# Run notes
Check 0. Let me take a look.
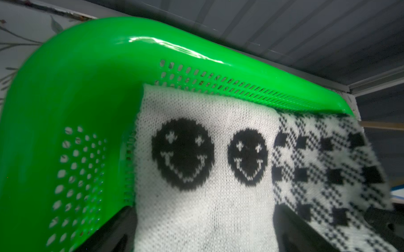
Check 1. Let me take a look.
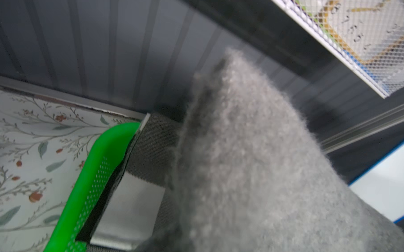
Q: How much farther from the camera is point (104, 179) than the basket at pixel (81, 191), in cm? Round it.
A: about 4 centimetres
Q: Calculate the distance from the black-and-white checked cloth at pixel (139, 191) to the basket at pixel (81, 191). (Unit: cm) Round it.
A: about 8 centimetres
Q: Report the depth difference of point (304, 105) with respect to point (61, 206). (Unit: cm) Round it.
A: about 20 centimetres
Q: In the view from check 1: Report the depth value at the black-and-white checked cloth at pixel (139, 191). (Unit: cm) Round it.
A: about 24 centimetres
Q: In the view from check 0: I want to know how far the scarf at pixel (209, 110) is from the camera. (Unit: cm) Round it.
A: about 15 centimetres
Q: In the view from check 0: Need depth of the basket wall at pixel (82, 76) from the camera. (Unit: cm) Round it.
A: about 8 centimetres
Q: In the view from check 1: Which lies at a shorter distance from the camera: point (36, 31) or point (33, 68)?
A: point (36, 31)
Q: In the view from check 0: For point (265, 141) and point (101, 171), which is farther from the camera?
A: point (265, 141)
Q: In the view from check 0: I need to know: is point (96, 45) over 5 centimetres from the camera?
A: yes
